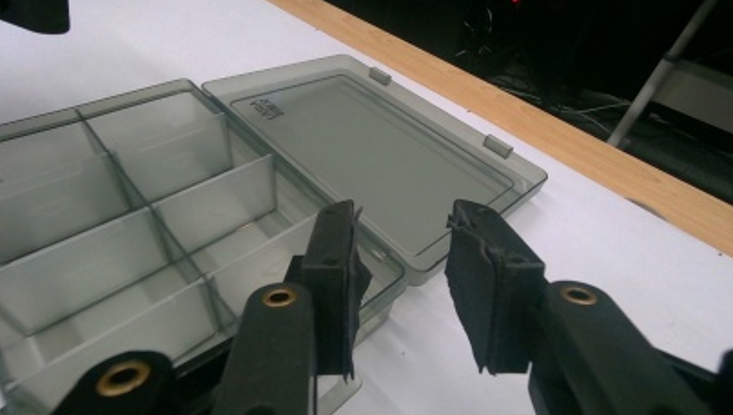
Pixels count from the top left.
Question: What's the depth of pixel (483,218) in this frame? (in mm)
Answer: ~89mm

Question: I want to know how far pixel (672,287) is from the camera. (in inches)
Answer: ~9.0in

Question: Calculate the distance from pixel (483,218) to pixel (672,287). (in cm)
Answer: ~21.1cm

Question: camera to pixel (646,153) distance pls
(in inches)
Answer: ~60.5in

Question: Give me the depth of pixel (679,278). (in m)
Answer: ~0.233m

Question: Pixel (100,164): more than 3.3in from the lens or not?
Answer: yes

